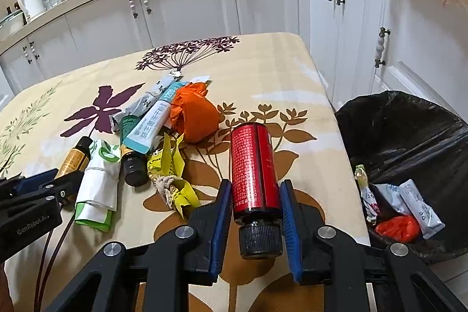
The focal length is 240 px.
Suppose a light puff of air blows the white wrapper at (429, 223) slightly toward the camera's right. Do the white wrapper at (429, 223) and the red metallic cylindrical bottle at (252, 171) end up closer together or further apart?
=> further apart
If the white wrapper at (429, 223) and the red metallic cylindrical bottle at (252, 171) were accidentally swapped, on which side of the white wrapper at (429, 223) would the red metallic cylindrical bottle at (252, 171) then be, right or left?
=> right
